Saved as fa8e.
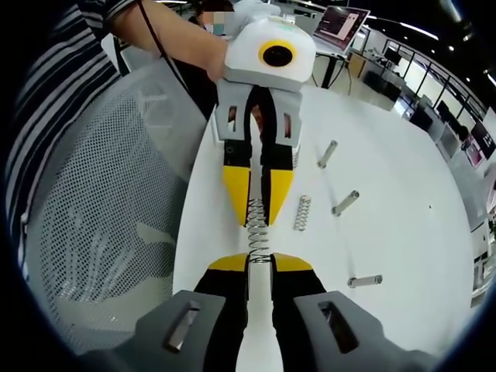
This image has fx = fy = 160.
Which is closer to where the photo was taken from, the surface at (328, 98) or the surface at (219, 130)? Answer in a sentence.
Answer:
The surface at (219, 130) is in front.
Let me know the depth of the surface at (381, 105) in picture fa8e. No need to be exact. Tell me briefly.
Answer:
Somewhere near 2489 millimeters.
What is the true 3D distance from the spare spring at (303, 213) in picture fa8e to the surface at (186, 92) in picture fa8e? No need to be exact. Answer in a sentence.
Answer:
I get 292 millimeters.
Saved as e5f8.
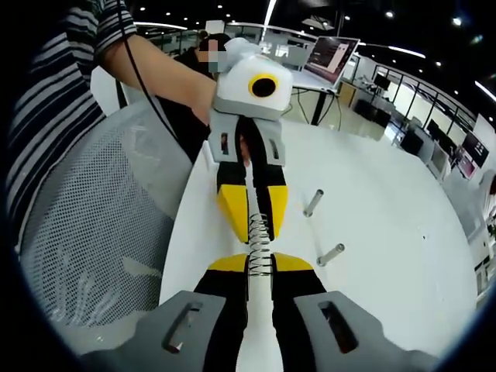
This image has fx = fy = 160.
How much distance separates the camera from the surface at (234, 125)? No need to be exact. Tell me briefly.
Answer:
About 158 millimeters.
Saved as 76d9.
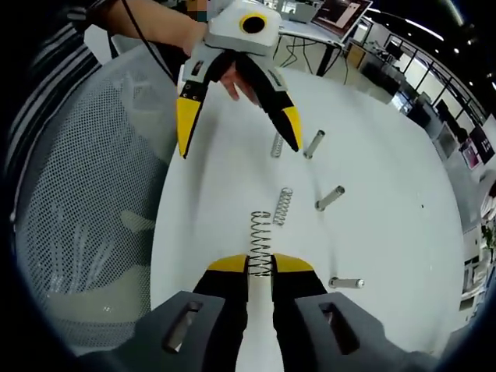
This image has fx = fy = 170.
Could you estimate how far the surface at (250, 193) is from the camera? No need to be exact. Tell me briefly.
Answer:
Estimated at 222 millimeters.
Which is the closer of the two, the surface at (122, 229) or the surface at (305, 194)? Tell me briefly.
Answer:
Closer: the surface at (122, 229)
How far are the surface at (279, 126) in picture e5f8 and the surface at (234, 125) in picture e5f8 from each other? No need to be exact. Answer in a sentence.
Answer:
I'd say 55 millimeters.
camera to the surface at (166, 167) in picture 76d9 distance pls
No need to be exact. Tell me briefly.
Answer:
252 millimeters or so.
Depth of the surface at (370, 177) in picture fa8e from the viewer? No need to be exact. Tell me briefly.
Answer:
Approximately 274 millimeters.
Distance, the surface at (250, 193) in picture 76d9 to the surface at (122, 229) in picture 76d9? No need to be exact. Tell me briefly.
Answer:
approx 184 millimeters
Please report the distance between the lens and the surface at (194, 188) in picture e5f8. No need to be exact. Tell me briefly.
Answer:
285 millimeters or so.
